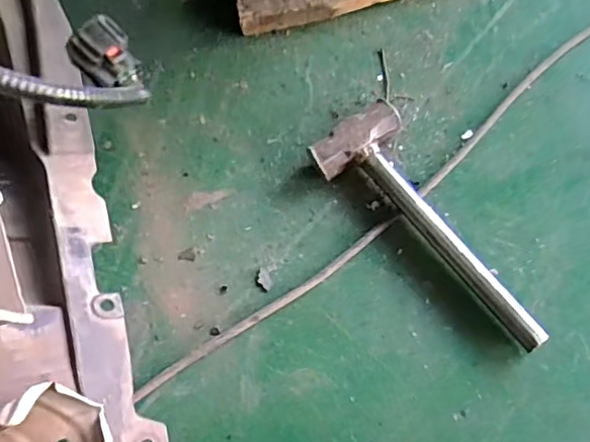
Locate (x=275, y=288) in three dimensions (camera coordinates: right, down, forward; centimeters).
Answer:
(-2.0, 7.5, 62.9)

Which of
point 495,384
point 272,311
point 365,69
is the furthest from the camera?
point 365,69

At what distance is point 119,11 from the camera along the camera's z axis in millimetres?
765

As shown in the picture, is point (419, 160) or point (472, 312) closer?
point (472, 312)

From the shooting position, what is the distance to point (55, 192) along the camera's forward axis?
0.60 m

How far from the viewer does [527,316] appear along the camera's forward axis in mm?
544

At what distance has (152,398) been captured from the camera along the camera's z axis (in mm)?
616

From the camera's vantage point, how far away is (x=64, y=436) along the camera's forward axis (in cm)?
36.7

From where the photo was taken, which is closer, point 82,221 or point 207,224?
point 82,221

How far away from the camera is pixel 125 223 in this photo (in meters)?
0.68

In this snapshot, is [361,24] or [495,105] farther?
[361,24]

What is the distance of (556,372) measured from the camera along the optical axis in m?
0.55

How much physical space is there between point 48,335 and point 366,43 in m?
0.47

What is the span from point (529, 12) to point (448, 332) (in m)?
0.40

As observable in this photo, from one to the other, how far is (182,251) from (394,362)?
0.27 metres

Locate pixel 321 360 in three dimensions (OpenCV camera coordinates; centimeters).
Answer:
(2.8, 14.8, 59.9)

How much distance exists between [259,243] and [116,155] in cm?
20.5

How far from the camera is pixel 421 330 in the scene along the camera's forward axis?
1.938 ft

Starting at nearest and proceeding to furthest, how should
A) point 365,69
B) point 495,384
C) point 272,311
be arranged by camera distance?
point 495,384, point 272,311, point 365,69

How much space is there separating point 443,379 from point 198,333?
0.27 meters

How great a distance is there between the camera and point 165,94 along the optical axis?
2.374 feet

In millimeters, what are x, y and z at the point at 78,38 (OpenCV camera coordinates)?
(-85, -72, 246)
